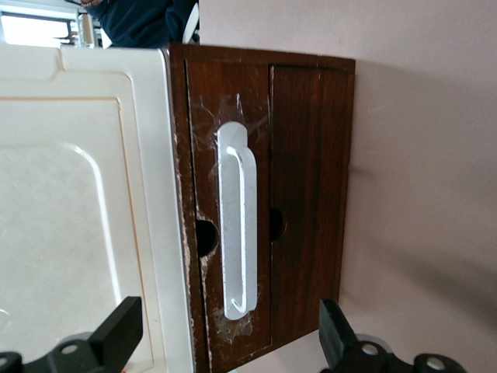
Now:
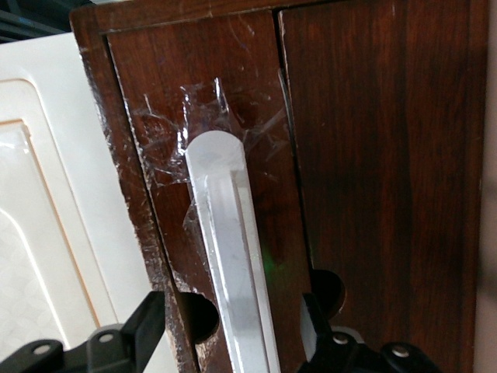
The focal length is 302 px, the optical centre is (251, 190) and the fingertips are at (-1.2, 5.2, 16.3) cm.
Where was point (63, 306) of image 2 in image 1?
[116, 234]
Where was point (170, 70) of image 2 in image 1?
[215, 85]
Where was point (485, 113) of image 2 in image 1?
[351, 132]
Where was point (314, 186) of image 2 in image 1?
[277, 160]
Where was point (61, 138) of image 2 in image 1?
[140, 114]
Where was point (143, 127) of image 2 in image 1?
[196, 114]
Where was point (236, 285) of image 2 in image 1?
[249, 203]
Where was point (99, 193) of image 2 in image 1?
[157, 152]
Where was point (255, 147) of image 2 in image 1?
[251, 134]
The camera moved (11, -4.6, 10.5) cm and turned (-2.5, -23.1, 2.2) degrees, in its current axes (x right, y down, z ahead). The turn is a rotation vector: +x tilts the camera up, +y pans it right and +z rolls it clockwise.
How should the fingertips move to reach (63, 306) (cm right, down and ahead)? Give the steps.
Same point in image 1: (116, 234)
Lens distortion: small
Without the rotation = (116, 234) rotated by (2.5, 23.1, -2.2) degrees = (247, 220)
Parallax in x = 247 - 63 = 184 px
Pixels from centre = 247 - 251 = -4 px
Depth = (focal length * move right - pixels from centre * move ahead) / parallax = (302 * 11 - (-4) * 10.5) / 184 = (3322 - (-42)) / 184 = 3364 / 184 = 18.3 cm
Right of the camera = (x - centre x) * depth / focal length = (63 - 251) * 18.3 / 302 = -11.4 cm
Down from the camera = (y - centre y) * depth / focal length = (306 - 190) * 18.3 / 302 = 7.0 cm
From the fingertips = (right, down, depth) - fingertips = (-11.4, 7.0, 18.3) - (-1.2, 5.2, 16.3) = (-10.2, 1.8, 2.0) cm
Would the fingertips close on that exact spot? no
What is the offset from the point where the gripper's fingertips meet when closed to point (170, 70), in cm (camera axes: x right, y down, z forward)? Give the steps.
Same point in image 1: (215, 85)
Lens distortion: small
Without the rotation = (215, 85) rotated by (2.5, 23.1, -2.2) degrees = (335, 65)
Parallax in x = 335 - 170 = 165 px
Pixels from centre = 335 - 251 = 84 px
Depth = (focal length * move right - pixels from centre * move ahead) / parallax = (302 * 11 - 84 * 10.5) / 165 = (3322 - 882) / 165 = 2440 / 165 = 14.8 cm
Right of the camera = (x - centre x) * depth / focal length = (170 - 251) * 14.8 / 302 = -4.0 cm
Down from the camera = (y - centre y) * depth / focal length = (70 - 190) * 14.8 / 302 = -5.9 cm
From the fingertips = (right, down, depth) - fingertips = (-4.0, -5.9, 14.8) - (-1.2, 5.2, 16.3) = (-2.8, -11.1, -1.5) cm
Would the fingertips close on that exact spot? no
